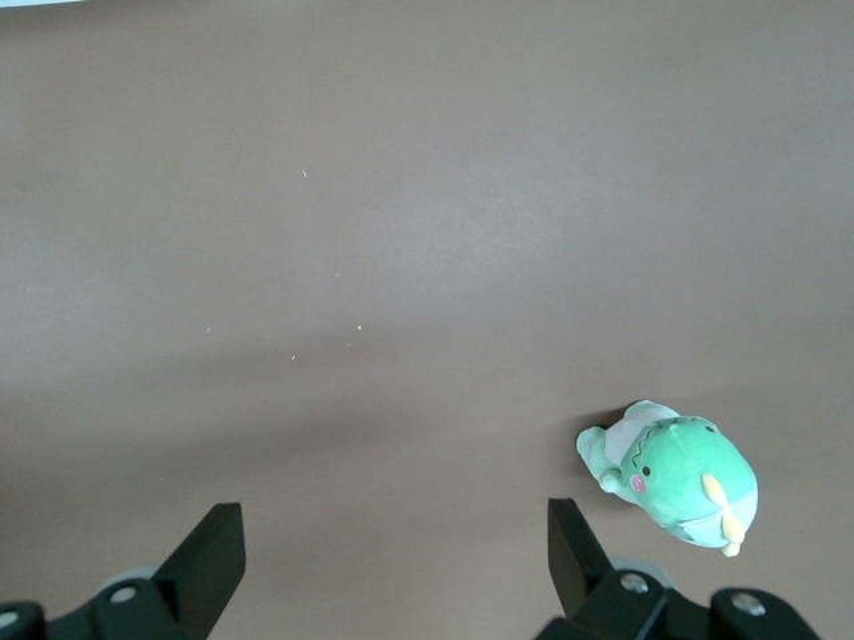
**What is the longest measurement of the toy?**
14.8 cm.

**Tell me the width of the toy in the real world.**
9.7 cm.

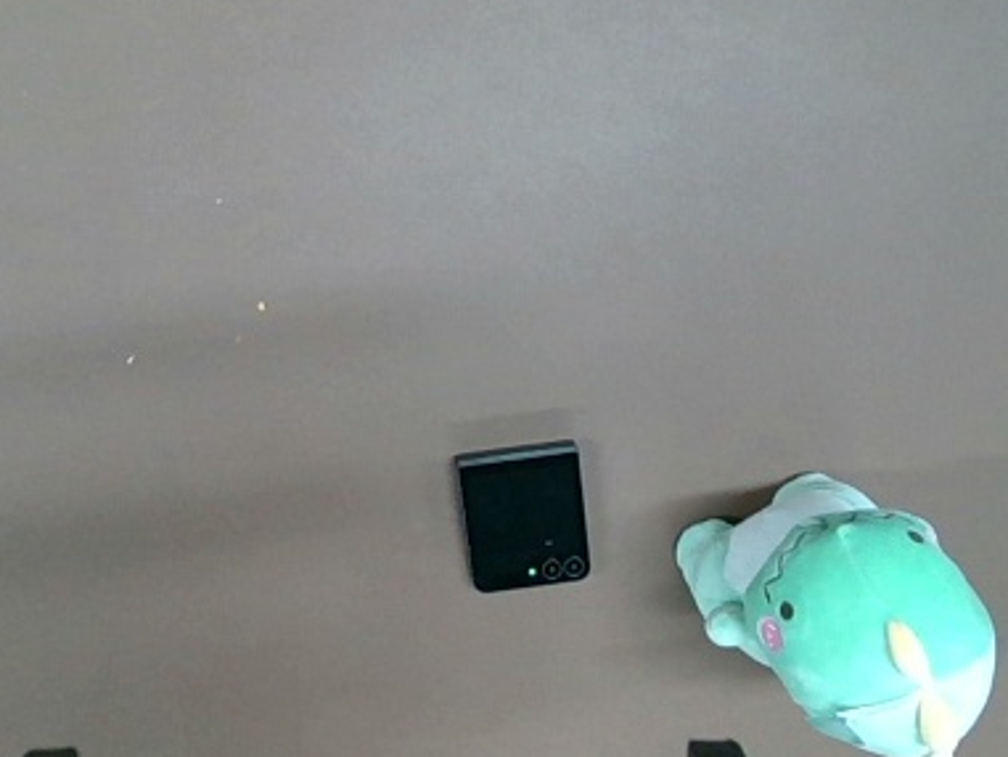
**Tell me the width of the phone in the real world.**
7.1 cm.

